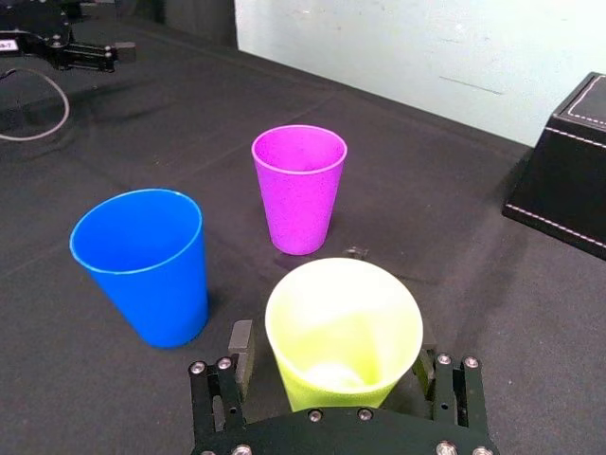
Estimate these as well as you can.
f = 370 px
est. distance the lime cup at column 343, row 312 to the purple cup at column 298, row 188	85 millimetres
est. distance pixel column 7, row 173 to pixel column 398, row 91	681 millimetres
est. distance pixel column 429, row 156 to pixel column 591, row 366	243 millimetres
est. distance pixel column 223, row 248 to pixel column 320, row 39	719 millimetres
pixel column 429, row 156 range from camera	401 millimetres
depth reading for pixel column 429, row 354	161 millimetres
